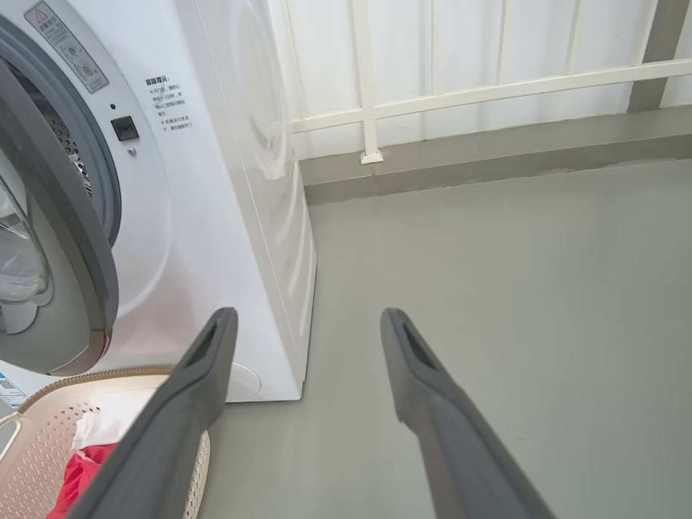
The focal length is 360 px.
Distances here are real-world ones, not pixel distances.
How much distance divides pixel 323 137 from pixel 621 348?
112.7 cm

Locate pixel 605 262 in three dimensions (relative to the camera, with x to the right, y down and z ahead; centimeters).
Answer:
(57.2, 0.8, 87.1)

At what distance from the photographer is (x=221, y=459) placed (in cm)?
54.2

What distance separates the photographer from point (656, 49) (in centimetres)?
125.2

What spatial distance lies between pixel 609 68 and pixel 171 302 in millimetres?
1506

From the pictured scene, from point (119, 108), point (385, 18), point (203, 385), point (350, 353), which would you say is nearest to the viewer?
point (203, 385)

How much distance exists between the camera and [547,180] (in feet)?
4.100

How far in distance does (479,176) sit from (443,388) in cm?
130.6

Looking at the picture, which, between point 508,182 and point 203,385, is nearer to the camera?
point 203,385

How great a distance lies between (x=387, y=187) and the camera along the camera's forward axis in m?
1.297

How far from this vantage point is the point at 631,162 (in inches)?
49.66

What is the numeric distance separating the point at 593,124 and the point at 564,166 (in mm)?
271

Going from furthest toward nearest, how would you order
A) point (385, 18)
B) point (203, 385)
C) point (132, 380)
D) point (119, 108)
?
point (385, 18)
point (132, 380)
point (119, 108)
point (203, 385)

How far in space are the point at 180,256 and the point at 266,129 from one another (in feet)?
0.804

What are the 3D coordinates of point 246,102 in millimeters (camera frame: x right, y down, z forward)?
(-128, -200, 463)

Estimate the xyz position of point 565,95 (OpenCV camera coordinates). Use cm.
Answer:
(77.4, -58.0, 141.9)

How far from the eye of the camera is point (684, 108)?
1.423m

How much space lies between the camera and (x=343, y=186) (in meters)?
1.289

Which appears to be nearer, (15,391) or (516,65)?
(15,391)

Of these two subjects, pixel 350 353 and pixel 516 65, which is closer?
pixel 350 353

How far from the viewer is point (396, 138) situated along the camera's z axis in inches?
58.50

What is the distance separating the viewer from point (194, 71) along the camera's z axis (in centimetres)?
32.6

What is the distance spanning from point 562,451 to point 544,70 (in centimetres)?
121.0
